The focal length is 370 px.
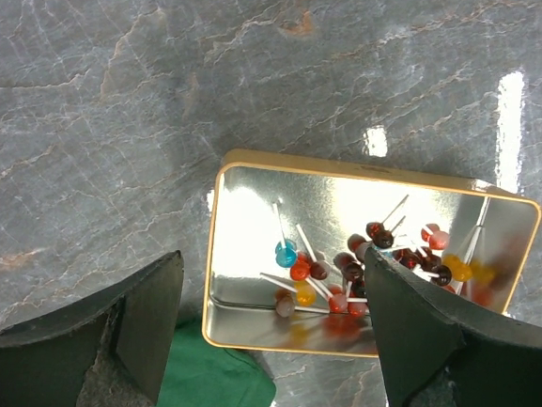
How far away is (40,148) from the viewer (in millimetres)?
228

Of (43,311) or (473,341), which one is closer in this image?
(473,341)

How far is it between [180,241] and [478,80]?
224 mm

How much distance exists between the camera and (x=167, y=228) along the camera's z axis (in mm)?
250

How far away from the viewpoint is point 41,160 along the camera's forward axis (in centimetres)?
23.0

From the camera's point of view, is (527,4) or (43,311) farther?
(43,311)

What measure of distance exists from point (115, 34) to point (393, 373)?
221 millimetres

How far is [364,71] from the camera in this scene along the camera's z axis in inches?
9.05

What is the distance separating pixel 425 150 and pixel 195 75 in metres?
0.157

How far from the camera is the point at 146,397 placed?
0.106 meters

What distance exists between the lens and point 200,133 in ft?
0.765

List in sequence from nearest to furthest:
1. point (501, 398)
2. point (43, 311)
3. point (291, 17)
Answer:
1. point (501, 398)
2. point (291, 17)
3. point (43, 311)

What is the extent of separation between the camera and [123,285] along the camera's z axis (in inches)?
4.13

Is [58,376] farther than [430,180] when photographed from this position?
No

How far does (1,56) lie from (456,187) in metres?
0.271

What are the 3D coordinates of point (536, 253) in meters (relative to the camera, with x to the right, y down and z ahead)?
(0.206, 0.039, 0.279)

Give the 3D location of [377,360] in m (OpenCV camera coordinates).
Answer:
(0.087, 0.129, 0.297)

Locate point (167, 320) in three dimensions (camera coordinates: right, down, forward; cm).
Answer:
(-3.5, 4.0, 12.6)

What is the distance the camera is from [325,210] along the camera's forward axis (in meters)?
0.254

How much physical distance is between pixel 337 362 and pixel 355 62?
0.226 m

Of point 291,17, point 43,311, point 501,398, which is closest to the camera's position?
point 501,398

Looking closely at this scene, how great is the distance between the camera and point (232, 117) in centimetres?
23.2

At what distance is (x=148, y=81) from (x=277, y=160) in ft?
0.299
